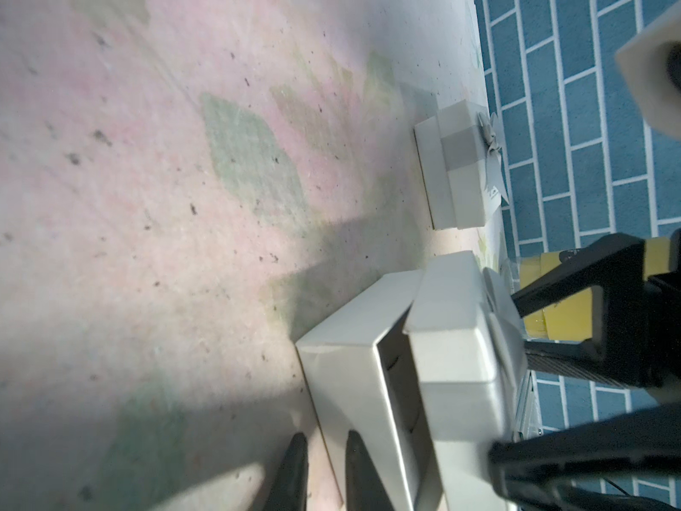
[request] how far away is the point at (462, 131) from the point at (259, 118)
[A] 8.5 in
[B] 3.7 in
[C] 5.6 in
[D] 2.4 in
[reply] C
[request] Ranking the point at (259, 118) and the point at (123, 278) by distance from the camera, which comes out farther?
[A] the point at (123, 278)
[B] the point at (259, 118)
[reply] B
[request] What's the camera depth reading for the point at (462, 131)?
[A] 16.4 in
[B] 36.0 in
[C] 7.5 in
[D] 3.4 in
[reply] C
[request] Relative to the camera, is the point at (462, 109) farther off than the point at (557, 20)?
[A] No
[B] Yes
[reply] A
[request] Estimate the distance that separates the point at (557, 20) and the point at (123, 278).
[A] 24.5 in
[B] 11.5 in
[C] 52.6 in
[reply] A
